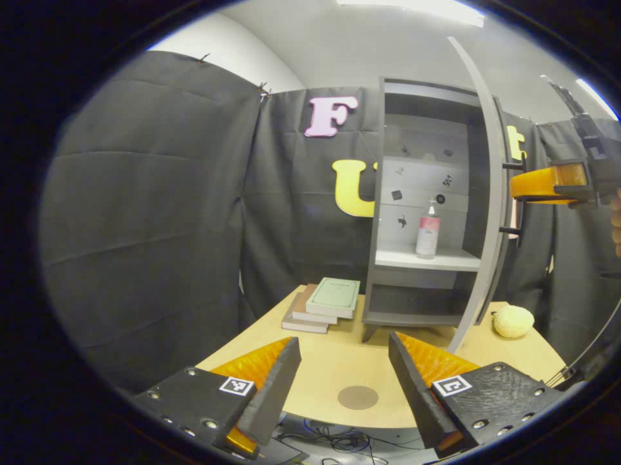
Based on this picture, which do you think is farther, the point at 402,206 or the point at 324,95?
the point at 324,95

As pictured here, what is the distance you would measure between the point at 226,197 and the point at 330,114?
2.560 ft

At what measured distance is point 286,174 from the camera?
1.077 meters

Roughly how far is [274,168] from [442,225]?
2.904 ft

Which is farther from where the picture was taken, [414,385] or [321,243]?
[321,243]

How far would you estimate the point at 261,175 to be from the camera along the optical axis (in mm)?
1079

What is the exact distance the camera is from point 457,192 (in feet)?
2.087

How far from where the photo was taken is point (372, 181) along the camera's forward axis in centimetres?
94.4

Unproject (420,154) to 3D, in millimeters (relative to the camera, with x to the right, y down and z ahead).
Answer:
(418, -357, 671)

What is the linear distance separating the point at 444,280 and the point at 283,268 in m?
0.805

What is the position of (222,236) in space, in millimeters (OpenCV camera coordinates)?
(-465, 19, 1022)

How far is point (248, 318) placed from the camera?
3.759ft

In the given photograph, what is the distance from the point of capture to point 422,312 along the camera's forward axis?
0.547 m

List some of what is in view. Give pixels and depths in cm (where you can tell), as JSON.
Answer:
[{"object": "bottle", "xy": [427, 228], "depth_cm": 53.0}, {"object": "cabinet door", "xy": [497, 195]}]

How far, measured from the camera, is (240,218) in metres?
1.108

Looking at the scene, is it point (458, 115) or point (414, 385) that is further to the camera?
point (458, 115)

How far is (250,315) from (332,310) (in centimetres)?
72.6

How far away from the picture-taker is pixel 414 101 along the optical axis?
1.608ft
